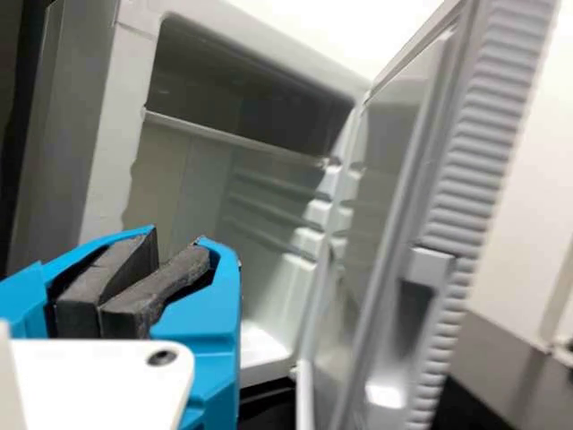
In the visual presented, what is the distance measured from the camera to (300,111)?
577 millimetres

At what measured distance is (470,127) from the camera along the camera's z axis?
0.191 m

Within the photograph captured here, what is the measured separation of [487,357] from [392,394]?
0.350 meters

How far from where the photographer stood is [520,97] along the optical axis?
7.51 inches

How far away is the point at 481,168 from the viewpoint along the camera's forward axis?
0.641ft

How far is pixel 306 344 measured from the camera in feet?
1.747

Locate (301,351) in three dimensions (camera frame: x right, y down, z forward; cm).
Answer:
(2.3, 18.5, 53.4)

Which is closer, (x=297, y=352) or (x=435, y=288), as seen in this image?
(x=435, y=288)

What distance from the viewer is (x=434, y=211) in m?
0.198

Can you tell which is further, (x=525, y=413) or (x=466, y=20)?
(x=525, y=413)

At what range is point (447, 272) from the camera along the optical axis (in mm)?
203

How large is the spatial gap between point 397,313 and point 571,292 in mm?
547

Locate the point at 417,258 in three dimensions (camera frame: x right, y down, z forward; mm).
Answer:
(67, 23, 203)

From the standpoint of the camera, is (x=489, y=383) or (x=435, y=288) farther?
(x=489, y=383)

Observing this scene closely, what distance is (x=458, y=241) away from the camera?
200 mm

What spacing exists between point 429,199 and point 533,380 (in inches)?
16.41
